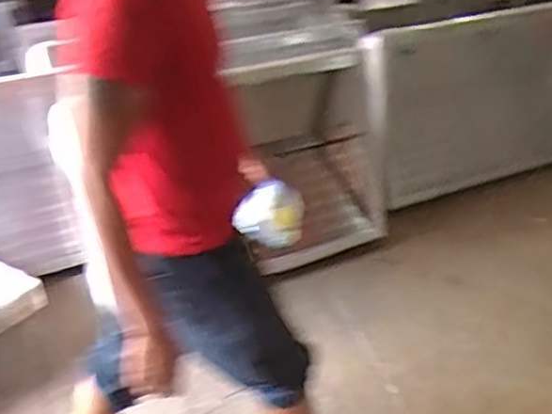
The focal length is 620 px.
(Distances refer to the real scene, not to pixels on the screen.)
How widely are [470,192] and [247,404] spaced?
1.523m

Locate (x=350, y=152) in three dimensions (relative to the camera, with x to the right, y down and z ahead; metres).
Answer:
(0.310, -0.226, 2.591)

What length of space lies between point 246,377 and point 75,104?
3.886ft

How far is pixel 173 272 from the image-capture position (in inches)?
45.66

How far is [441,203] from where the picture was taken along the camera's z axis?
2759 mm

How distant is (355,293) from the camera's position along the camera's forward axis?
2.340 m

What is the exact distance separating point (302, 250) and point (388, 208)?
1.513ft

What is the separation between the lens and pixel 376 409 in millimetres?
1919

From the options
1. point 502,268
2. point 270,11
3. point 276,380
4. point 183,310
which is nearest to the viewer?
point 183,310

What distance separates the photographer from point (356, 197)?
8.598 feet

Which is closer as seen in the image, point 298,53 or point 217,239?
point 217,239

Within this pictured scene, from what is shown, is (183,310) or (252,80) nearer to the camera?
(183,310)

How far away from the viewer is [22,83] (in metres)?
2.114

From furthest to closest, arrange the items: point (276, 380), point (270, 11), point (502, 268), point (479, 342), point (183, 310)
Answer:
point (270, 11) > point (502, 268) > point (479, 342) > point (276, 380) > point (183, 310)

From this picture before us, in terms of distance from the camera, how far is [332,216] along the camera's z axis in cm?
255.6

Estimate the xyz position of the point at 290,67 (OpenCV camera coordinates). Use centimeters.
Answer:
(5.0, -49.6, 220.7)

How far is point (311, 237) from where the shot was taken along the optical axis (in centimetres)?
251.0

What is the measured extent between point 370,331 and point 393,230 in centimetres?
60.2

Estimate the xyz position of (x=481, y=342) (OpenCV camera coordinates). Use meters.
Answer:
(0.692, 0.454, 2.080)

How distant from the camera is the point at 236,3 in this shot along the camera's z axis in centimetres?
264.2

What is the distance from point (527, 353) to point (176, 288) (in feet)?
4.342

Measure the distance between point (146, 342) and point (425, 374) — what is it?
4.167 ft

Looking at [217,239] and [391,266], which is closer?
[217,239]
